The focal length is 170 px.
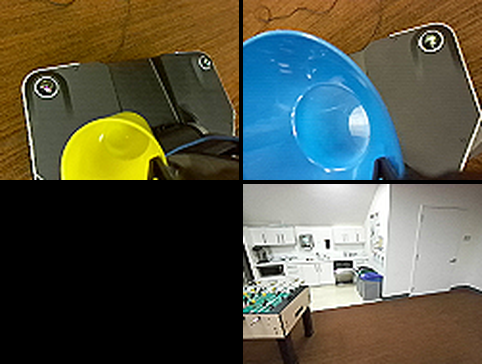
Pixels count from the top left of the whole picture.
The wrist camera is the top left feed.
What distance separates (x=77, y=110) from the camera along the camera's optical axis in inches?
17.90

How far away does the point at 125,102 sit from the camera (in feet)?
1.756

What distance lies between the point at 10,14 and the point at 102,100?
1.893 ft

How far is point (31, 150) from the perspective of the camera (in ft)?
1.341

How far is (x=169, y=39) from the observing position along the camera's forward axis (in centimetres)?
84.2

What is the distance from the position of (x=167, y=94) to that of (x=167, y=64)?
10.7 cm

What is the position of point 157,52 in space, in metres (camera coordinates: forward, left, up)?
(0.674, -0.152, 0.147)

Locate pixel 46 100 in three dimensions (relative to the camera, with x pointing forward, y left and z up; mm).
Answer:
(443, 178, -26)

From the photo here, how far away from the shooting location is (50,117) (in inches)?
17.14

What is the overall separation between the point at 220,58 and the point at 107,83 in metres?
0.746

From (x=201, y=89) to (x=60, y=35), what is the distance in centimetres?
63.7

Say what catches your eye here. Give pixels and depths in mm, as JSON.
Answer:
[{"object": "yellow bowl", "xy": [110, 148], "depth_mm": 181}]

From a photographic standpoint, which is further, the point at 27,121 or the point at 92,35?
the point at 92,35

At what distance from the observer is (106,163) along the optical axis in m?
0.179

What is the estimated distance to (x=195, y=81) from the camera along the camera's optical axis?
1.957 feet

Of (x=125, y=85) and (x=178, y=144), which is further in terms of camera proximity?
(x=125, y=85)

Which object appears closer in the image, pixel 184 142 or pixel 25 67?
pixel 184 142

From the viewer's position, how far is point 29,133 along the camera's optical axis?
415mm
